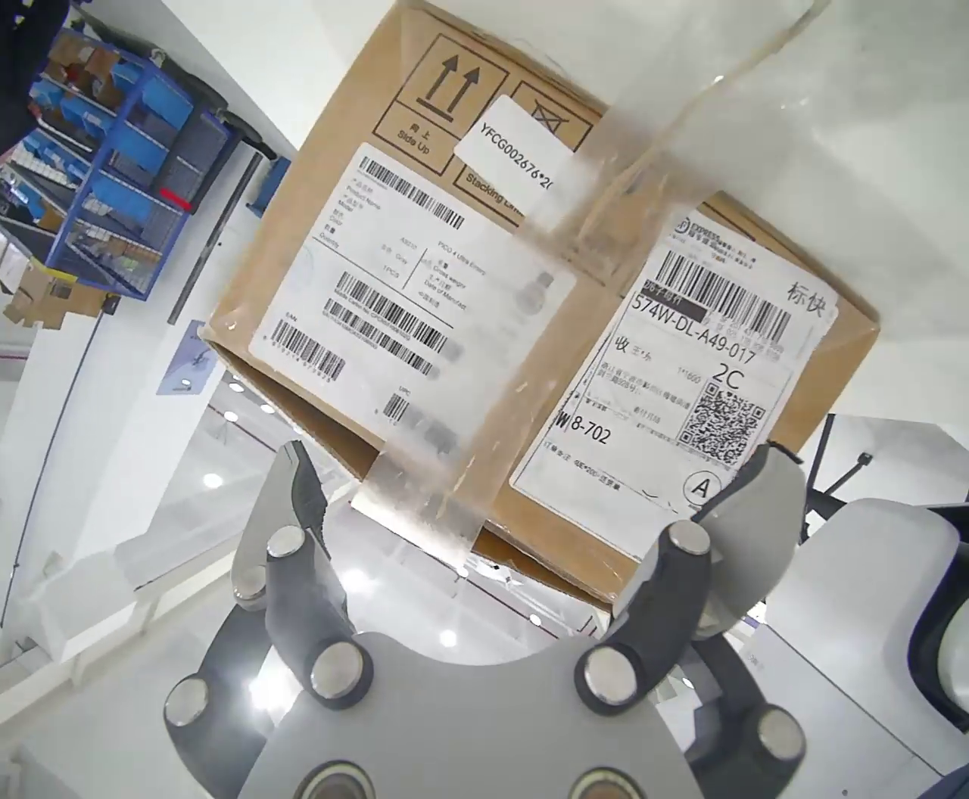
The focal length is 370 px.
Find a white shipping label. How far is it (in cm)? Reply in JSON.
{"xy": [698, 362], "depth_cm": 14.1}
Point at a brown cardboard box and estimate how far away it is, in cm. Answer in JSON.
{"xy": [378, 104], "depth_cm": 13.8}
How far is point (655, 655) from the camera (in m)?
0.06
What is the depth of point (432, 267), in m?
0.14
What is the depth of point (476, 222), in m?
0.14
